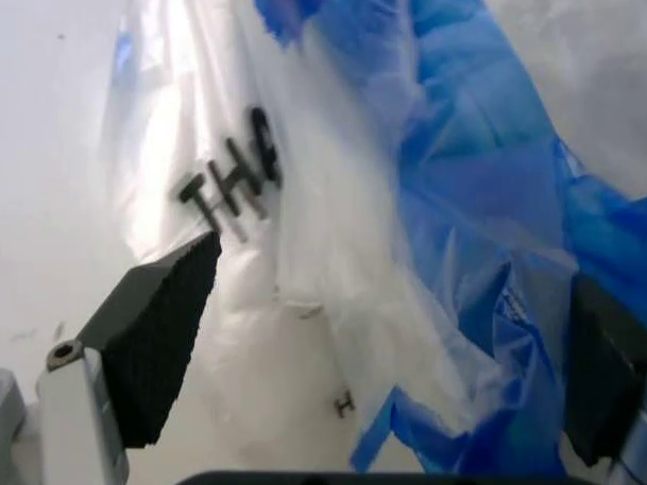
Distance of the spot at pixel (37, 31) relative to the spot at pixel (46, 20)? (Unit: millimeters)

around 7 millimeters

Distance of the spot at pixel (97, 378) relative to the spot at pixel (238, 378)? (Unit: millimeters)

around 163 millimeters

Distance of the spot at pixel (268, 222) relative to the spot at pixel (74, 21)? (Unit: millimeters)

around 144 millimeters

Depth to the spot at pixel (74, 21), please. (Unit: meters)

around 0.200 meters

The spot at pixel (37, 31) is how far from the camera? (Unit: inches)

around 7.7 inches

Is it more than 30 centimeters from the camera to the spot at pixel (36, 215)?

no

